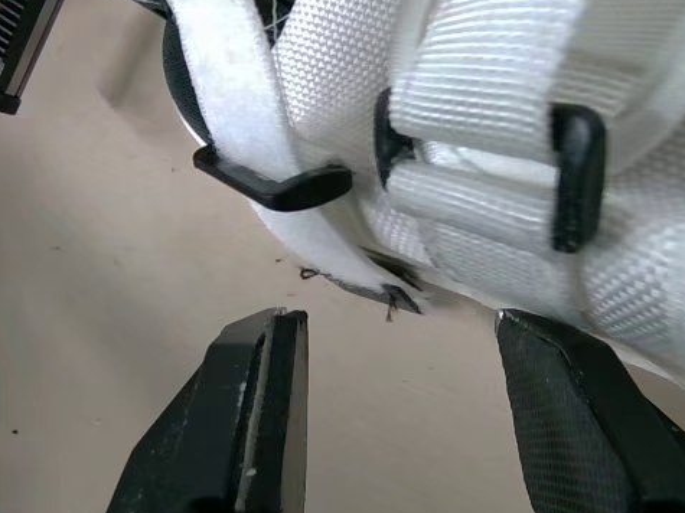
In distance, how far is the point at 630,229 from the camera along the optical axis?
6.4cm

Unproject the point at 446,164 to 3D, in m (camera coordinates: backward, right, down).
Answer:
(-0.072, 0.013, -0.012)

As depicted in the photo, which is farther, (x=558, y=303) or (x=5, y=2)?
(x=5, y=2)

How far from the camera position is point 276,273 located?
0.14m

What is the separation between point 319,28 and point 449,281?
5.0 cm

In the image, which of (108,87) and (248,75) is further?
(108,87)

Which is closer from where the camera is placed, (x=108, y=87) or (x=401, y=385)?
(x=401, y=385)

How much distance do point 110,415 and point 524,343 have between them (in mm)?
114

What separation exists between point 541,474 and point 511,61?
58 mm

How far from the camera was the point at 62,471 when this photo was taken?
0.15 meters

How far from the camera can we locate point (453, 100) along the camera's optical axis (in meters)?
0.07

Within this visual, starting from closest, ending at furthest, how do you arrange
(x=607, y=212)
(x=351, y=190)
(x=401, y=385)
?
(x=607, y=212)
(x=351, y=190)
(x=401, y=385)

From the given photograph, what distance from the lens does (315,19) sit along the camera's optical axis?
0.256 ft

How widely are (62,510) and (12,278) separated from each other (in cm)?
7.2

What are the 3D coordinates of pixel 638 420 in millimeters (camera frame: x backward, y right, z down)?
(-66, 35, 19)

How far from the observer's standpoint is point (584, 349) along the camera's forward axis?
3.03 inches

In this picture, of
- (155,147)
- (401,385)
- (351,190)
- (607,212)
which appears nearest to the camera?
(607,212)

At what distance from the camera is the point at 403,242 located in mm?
89

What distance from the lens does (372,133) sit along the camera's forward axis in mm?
78

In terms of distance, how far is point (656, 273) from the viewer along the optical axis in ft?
0.20

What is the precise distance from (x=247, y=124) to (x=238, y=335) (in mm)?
30

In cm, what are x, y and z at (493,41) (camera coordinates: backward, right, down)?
(-6.3, 1.7, -2.4)
